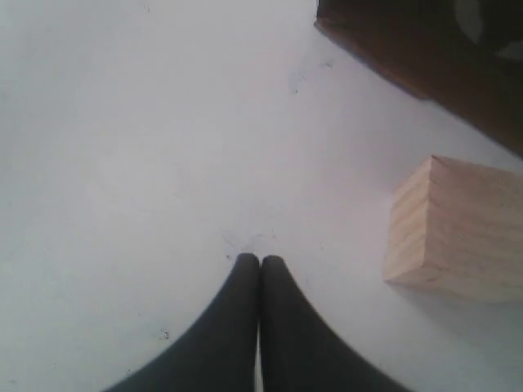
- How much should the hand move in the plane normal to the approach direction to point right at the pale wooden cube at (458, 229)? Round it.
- Move the gripper 10 centimeters right and 2 centimeters down.
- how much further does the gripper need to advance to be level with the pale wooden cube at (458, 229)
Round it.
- The pale wooden cube at (458, 229): 8 centimeters.
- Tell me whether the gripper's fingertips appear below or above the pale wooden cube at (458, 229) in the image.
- The gripper's fingertips appear below the pale wooden cube at (458, 229) in the image.
